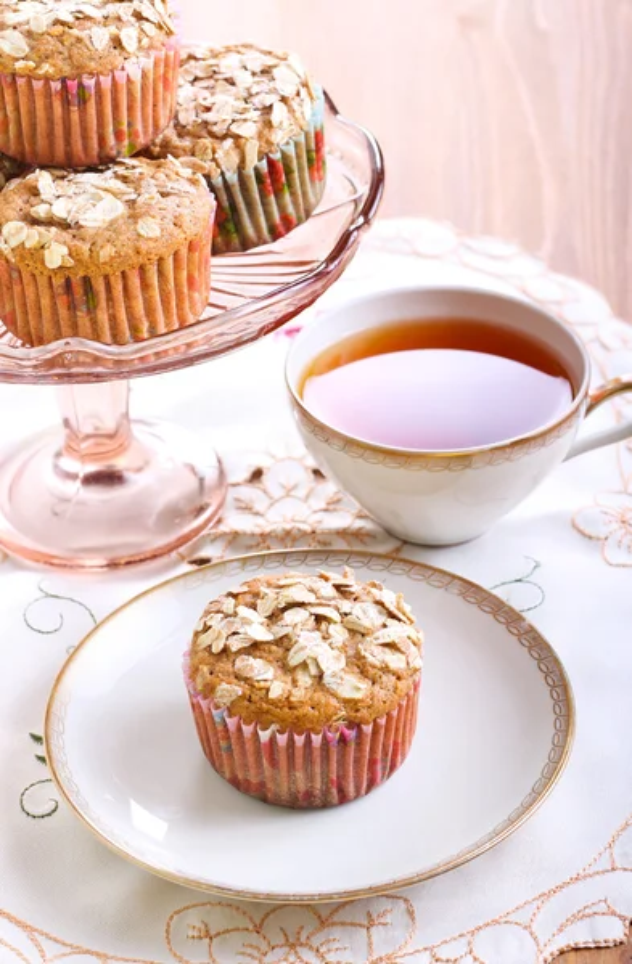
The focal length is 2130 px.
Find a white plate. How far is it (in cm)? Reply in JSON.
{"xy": [341, 845], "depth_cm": 60.5}
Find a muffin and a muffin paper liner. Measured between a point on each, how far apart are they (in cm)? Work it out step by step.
Muffin: at (306, 686), depth ≈ 60.5 cm
Muffin paper liner: at (304, 754), depth ≈ 60.3 cm
Difference across the image ≈ 1.9 cm
Depth difference = 60.5 - 60.3 = 0.2 cm
Distance = √(difference across the image² + depth difference²) = √(1.9² + 0.2²) = 1.9 cm
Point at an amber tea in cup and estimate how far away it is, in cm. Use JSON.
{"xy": [436, 386], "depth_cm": 74.4}
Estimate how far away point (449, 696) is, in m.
0.654
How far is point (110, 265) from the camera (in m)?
0.667
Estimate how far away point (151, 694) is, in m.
0.657
